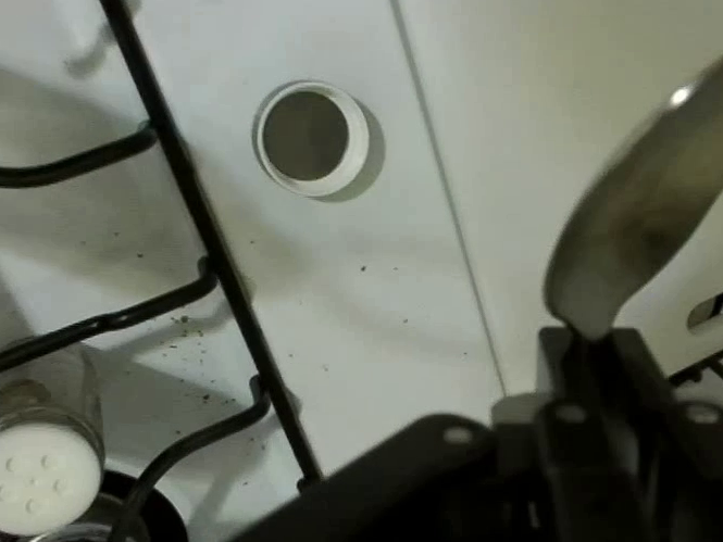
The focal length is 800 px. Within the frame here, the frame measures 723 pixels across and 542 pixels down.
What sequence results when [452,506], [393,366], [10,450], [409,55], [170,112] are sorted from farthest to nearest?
[393,366]
[409,55]
[170,112]
[10,450]
[452,506]

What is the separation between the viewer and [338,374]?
0.359 metres

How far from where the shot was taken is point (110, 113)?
0.320m

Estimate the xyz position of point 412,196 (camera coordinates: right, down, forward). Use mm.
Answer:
(23, -33, 348)

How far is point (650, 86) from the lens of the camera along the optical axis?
0.367 meters

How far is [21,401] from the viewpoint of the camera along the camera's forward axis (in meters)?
0.283

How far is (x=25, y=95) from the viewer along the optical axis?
12.34 inches

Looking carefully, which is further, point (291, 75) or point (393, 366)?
point (393, 366)

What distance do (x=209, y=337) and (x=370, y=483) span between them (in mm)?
259

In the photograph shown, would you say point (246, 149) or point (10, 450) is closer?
point (10, 450)

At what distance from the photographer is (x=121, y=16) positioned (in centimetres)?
29.8

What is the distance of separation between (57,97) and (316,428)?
172mm

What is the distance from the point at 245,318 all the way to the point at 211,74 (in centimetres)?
9.9

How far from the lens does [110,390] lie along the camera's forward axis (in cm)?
35.3

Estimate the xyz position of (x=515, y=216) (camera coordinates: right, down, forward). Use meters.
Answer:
(0.071, -0.025, 0.362)

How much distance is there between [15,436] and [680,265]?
1.015 feet

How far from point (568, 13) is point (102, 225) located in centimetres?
21.6

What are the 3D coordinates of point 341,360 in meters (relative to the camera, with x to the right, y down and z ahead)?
(-0.008, 0.040, 0.358)

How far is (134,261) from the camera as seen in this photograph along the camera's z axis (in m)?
0.341

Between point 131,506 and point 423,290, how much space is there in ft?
0.494

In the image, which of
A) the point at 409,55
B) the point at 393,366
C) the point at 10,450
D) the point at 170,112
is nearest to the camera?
the point at 10,450

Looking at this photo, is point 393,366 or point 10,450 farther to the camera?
point 393,366

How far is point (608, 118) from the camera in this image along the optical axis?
0.364 metres
